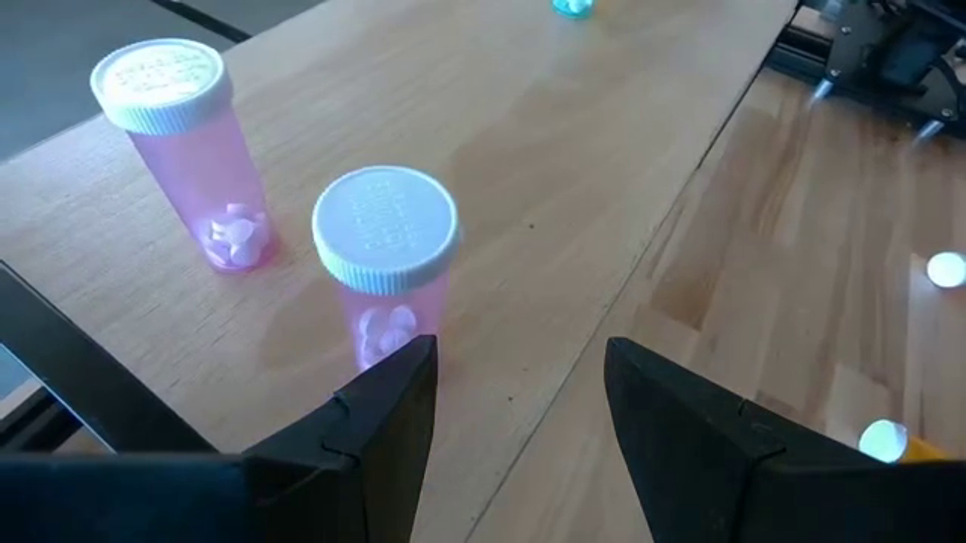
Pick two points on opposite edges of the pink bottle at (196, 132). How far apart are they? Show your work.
Physical size ~ 6.5 cm
Opposite edges: (134, 44), (276, 247)
Apparent size = sqrt((276 - 134)**2 + (247 - 44)**2) = 248 px
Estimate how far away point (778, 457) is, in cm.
5.8
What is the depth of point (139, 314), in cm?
14.1
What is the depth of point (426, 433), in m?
0.092
